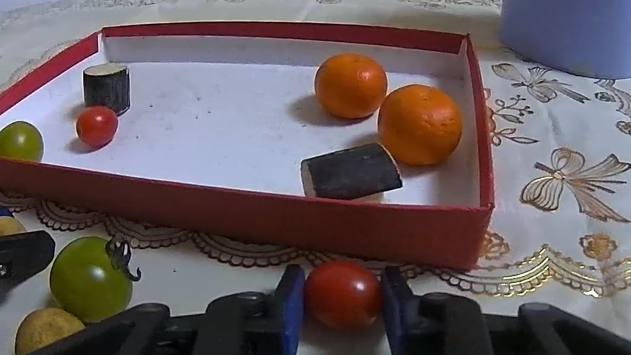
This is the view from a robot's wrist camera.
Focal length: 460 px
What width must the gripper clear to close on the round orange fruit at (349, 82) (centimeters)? 4.3 centimeters
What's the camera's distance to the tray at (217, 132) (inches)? 10.5 inches
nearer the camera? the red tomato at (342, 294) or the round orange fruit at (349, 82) the red tomato
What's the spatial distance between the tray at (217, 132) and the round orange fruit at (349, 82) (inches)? 3.3 inches
